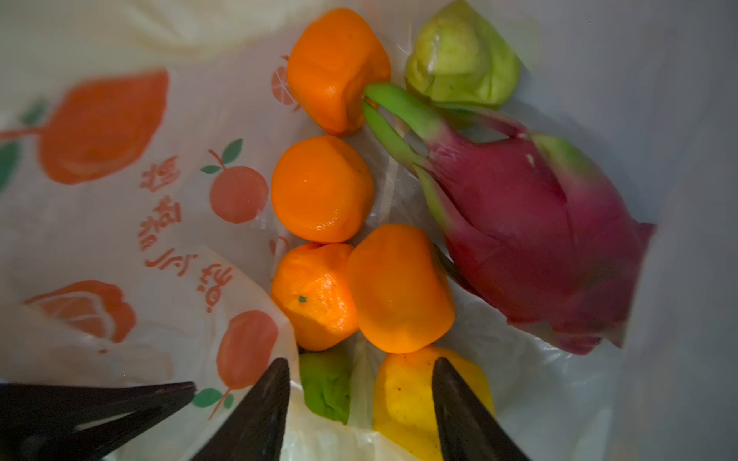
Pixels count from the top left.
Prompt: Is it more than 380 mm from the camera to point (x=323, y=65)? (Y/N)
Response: N

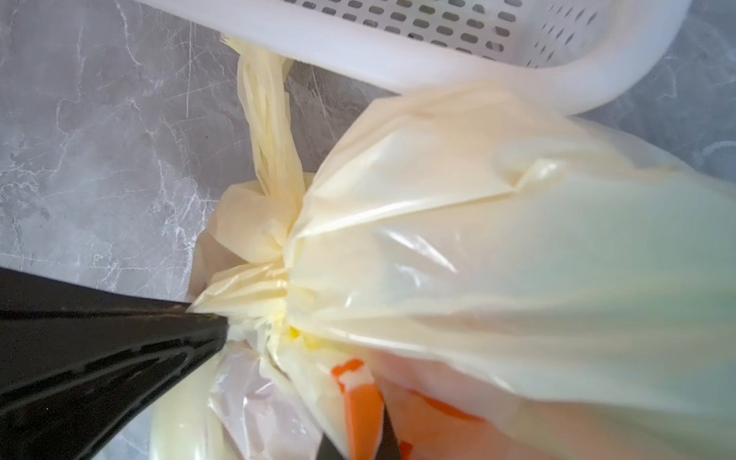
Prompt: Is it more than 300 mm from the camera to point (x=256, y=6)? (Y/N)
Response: N

